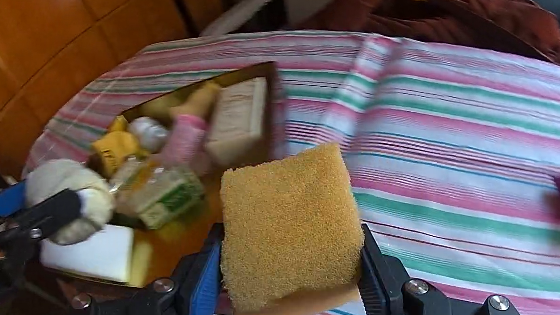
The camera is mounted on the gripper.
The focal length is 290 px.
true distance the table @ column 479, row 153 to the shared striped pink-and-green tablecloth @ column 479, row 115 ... 5.9 cm.
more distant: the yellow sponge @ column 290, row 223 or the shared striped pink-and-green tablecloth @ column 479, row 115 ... The shared striped pink-and-green tablecloth.
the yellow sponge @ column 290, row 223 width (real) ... 5.2 cm.
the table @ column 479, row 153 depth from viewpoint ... 24.0 cm.
